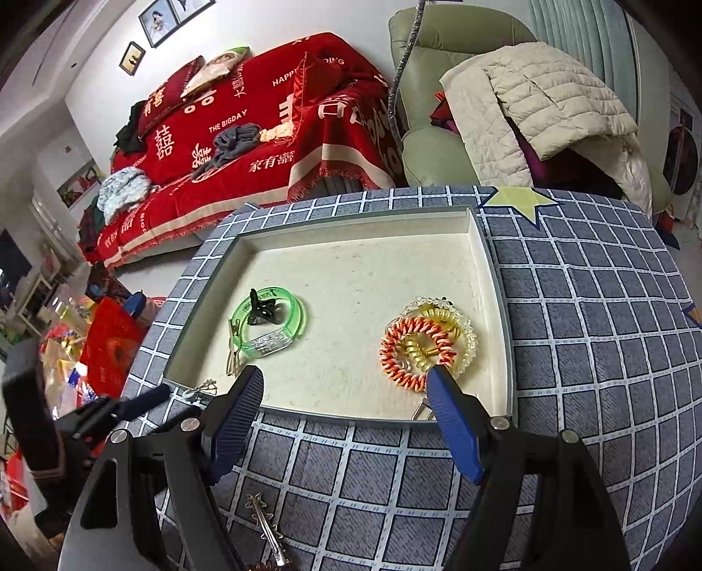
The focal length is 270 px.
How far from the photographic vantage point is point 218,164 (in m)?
1.080

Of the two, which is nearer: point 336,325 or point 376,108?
point 336,325

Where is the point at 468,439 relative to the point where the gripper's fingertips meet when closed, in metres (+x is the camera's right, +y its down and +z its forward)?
(0.038, 0.006, -0.060)

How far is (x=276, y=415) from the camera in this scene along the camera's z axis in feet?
0.656

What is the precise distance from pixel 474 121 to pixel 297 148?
544 millimetres

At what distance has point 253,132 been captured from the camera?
1.138m

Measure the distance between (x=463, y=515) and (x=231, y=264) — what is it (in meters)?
0.350

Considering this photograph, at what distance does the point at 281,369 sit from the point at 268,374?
13mm

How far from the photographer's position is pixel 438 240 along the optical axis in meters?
0.272

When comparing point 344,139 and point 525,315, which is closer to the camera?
point 525,315

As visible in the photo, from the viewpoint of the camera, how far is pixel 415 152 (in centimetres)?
58.0

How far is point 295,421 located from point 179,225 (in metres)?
1.352

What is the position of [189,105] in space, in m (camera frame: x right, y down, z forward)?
(-1.012, -1.274, 1.208)

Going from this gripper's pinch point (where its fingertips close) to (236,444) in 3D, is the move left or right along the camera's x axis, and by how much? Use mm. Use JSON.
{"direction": "left", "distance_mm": 38}

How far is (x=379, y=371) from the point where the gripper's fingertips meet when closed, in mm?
78

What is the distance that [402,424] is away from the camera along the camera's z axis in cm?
14.6

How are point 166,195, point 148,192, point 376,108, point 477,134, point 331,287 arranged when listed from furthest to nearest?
point 148,192, point 166,195, point 376,108, point 477,134, point 331,287

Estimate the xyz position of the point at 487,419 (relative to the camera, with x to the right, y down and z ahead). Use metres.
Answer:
(0.048, 0.040, 0.074)

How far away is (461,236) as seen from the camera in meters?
0.267

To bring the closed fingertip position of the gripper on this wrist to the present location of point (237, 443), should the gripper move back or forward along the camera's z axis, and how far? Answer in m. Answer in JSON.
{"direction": "back", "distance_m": 0.050}

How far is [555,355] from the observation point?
0.532 feet

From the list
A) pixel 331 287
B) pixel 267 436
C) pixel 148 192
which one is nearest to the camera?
pixel 267 436

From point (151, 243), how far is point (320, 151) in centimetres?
121.4

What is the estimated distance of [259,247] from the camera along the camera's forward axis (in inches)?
13.51

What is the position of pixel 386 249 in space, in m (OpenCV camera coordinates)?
(0.046, -0.054, 0.283)

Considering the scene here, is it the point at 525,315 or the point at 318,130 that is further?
the point at 318,130

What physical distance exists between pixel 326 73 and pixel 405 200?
90.0cm
